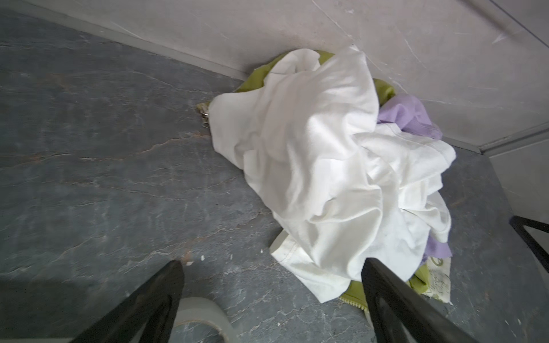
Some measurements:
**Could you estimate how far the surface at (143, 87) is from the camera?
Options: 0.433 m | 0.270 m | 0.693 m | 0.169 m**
0.270 m

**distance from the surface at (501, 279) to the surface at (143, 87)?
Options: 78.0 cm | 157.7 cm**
78.0 cm

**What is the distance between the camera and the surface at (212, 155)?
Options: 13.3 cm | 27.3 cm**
27.3 cm

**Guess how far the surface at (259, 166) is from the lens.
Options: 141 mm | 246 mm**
246 mm

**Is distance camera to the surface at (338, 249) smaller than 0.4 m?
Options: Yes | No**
Yes

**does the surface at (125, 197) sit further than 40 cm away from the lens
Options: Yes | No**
No

